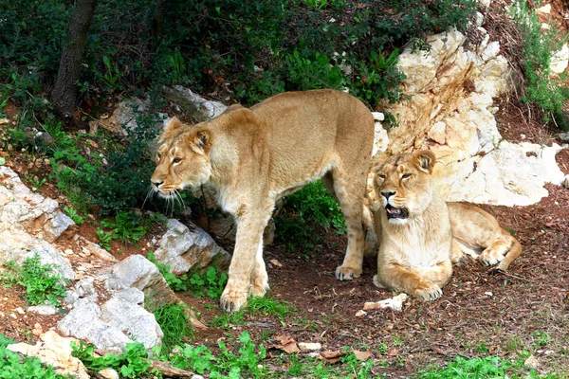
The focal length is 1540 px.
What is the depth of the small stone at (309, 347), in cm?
1201.6
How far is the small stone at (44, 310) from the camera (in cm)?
1081.2
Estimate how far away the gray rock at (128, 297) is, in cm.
1178.1
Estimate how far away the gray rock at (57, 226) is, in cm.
1299.2
